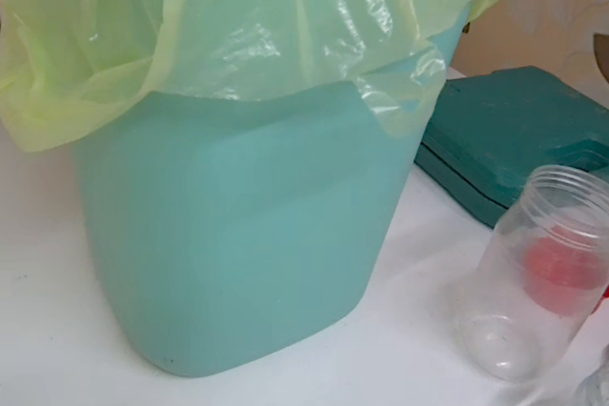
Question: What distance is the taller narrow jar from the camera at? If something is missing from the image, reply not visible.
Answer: About 13 inches.

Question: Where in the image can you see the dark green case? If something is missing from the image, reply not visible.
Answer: (531, 130)

